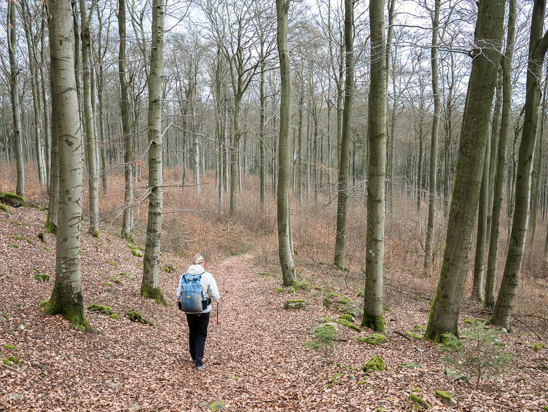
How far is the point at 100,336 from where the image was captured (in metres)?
5.30

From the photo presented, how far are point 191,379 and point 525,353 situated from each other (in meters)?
6.26

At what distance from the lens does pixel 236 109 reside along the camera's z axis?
17375 millimetres

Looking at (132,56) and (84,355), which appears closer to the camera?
(84,355)

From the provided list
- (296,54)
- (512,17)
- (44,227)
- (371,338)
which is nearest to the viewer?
(371,338)

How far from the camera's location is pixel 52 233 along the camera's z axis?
9.95 metres

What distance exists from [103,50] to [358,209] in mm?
18939

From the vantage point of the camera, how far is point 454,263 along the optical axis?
540cm

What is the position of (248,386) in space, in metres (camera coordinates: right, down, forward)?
(-0.38, 2.64, 4.63)

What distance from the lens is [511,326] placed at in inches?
333

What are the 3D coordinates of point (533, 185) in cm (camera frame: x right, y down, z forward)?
(1803, -145, 2188)

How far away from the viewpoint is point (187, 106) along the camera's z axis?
78.9 feet

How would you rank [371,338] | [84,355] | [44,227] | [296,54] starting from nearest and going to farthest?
[84,355]
[371,338]
[44,227]
[296,54]

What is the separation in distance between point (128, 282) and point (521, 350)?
374 inches

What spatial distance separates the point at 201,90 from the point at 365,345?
2592 centimetres

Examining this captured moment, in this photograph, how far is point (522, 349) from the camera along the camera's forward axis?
6367 millimetres

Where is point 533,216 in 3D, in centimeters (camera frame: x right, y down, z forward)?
(1460, 57, 1775)

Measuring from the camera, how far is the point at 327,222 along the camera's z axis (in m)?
18.4

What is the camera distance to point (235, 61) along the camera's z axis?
16.8 metres

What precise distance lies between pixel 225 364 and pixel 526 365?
5081 millimetres

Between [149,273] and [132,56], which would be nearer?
[149,273]

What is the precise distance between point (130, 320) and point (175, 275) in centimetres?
514

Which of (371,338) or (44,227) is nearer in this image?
(371,338)
